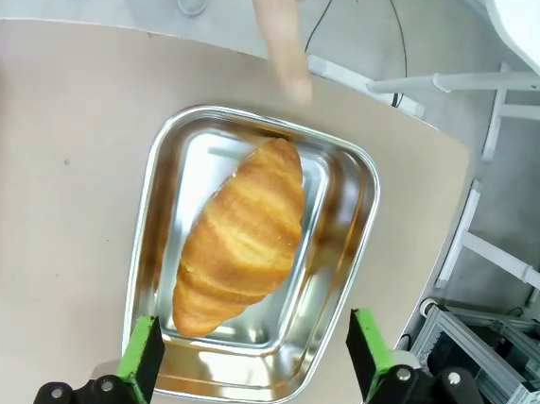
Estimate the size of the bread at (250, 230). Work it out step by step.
Real size ≈ 13.5 cm
Edges: (194, 336), (295, 147)
Size in pixels = √((295 − 194)² + (336 − 147)²) = 214 px
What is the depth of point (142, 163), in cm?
21.5
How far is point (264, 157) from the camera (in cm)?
19.0
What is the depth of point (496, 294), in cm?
140.8
